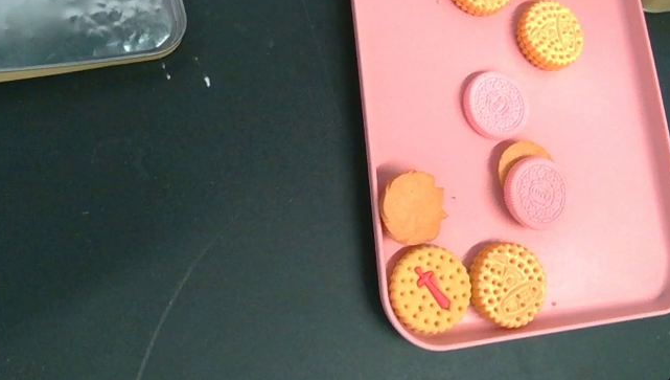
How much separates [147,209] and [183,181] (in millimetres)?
23

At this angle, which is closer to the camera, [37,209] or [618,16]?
[37,209]

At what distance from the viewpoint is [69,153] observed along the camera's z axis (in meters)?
0.23

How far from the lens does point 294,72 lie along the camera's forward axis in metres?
0.26

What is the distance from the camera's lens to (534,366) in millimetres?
273

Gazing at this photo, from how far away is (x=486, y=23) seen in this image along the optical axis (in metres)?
0.30

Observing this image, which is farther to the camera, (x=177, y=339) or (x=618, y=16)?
(x=618, y=16)

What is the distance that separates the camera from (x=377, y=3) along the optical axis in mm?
279

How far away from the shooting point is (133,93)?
0.785 feet

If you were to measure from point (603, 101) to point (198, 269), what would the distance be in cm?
28.7

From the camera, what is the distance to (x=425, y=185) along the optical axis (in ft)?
0.83

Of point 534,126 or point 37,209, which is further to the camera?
point 534,126

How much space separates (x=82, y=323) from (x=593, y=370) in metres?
0.29

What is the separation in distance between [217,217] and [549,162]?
20.3 centimetres

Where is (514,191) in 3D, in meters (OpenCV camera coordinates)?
(0.107, 0.001, 0.271)

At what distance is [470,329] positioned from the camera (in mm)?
262

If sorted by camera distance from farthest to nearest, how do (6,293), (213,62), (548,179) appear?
1. (548,179)
2. (213,62)
3. (6,293)

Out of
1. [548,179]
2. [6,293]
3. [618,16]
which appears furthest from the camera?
[618,16]

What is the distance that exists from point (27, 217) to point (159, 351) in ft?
0.30

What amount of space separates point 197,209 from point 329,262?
0.08 m

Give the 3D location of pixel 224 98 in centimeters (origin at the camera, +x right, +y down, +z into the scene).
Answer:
(-6.1, -5.0, 25.1)

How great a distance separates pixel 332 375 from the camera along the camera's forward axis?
24.4cm

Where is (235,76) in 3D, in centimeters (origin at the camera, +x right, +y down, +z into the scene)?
(-5.6, -6.4, 25.4)
